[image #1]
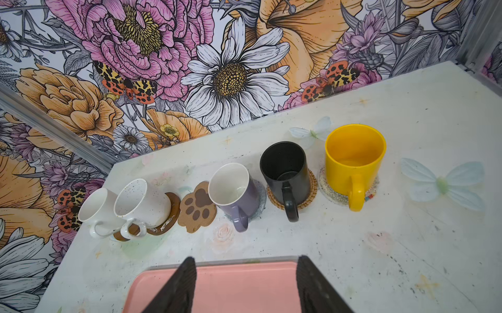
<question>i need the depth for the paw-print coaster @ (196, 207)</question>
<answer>Roughly 44 cm from the viewpoint.</answer>
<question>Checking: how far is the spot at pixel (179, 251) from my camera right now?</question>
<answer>Looks like 40 cm.</answer>
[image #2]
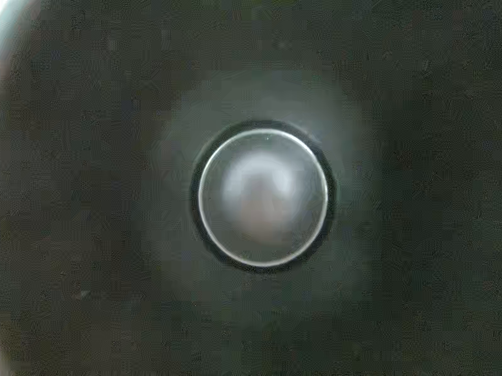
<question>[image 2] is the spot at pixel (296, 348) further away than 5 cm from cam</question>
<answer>Yep</answer>
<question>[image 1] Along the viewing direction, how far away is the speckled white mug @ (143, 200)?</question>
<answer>The camera is 38 cm from the speckled white mug @ (143, 200).</answer>
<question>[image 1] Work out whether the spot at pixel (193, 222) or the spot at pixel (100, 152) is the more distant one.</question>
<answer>The spot at pixel (100, 152), by depth.</answer>
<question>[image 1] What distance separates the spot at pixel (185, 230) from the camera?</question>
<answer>I'd say 43 cm.</answer>
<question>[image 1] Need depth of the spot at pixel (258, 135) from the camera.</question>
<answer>51 cm from the camera.</answer>
